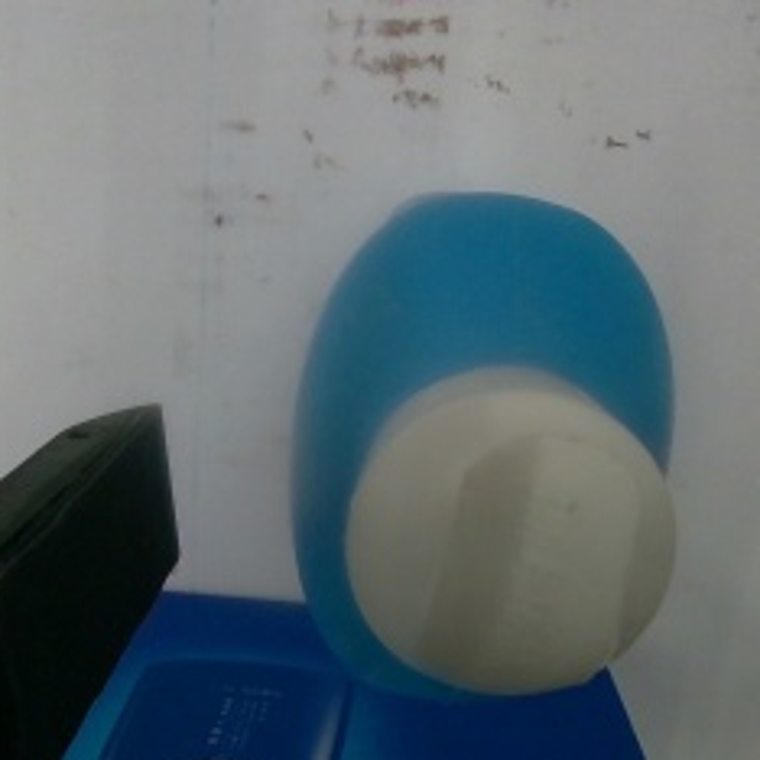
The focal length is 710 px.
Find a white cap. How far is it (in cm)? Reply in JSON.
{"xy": [511, 534], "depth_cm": 6.0}
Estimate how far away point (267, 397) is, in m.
0.258
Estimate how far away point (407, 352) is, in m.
0.084
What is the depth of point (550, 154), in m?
0.239
